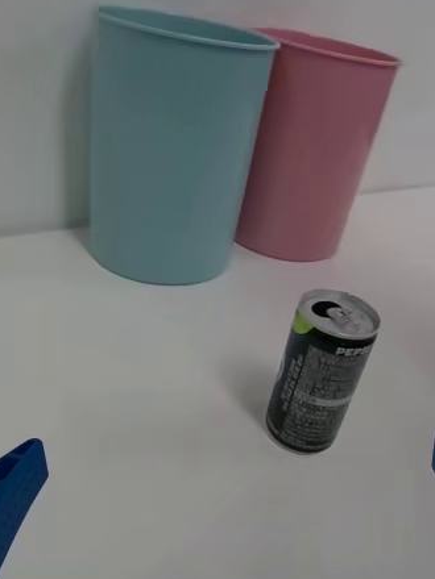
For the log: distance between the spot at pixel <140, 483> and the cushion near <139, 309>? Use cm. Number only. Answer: No cushion in view
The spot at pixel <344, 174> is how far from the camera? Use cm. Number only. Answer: 55.0
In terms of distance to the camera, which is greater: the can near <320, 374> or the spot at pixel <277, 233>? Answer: spot at pixel <277, 233>
